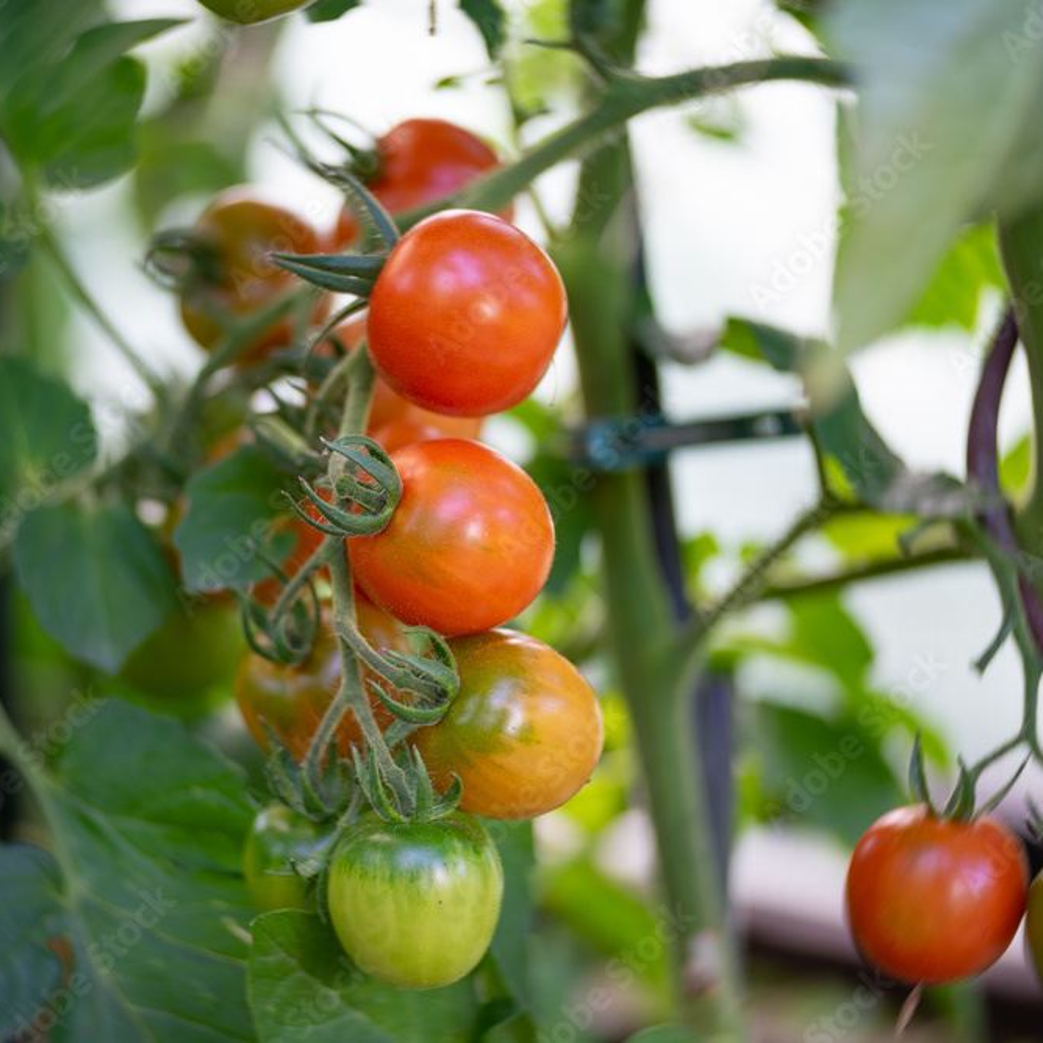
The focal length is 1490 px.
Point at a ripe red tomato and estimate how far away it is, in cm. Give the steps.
Pixel: (465, 315)
Edges: (430, 408), (499, 218)
Size in the image = √((499 - 430)² + (408 - 218)²) = 202 px
True size ≈ 3.1 cm
Depth = focal length · true size / size in the image = 1490 · 3.1 / 202 = 22.9 cm
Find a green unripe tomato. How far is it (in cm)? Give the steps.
Pixel: (416, 898)
Edges: (330, 918), (502, 878)
Size in the image = √((502 - 330)² + (918 - 878)²) = 177 px
True size ≈ 2.6 cm
Depth = focal length · true size / size in the image = 1490 · 2.6 / 177 = 21.9 cm
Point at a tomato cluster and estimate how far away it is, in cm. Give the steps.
Pixel: (412, 565)
Edges: (399, 127), (424, 984)
Size in the image = √((424 - 399)² + (984 - 127)²) = 857 px
True size ≈ 13.3 cm
Depth = focal length · true size / size in the image = 1490 · 13.3 / 857 = 23.1 cm
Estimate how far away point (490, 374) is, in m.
0.232
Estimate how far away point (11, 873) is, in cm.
29.4
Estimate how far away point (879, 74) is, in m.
0.165
